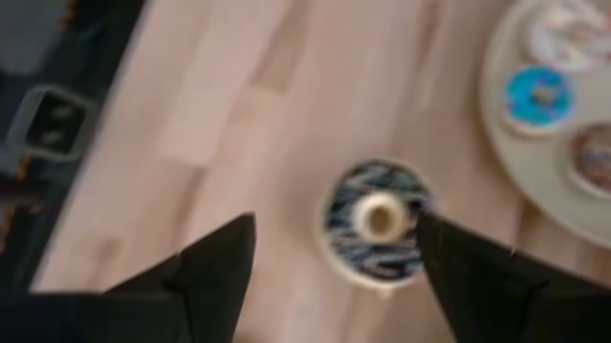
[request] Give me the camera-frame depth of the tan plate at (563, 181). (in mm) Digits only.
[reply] 212
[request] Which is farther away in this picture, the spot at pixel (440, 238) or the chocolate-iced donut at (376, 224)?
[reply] chocolate-iced donut at (376, 224)
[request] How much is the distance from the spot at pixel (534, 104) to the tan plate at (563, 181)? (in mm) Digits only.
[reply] 57
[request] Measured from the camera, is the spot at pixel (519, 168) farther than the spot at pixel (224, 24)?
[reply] No.
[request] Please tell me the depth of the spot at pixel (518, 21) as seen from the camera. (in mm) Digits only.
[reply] 219
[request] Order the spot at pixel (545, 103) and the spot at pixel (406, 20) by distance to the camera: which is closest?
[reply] spot at pixel (545, 103)
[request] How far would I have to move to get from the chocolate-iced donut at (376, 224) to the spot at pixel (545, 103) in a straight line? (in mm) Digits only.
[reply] 144
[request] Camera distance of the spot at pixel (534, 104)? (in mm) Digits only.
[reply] 210
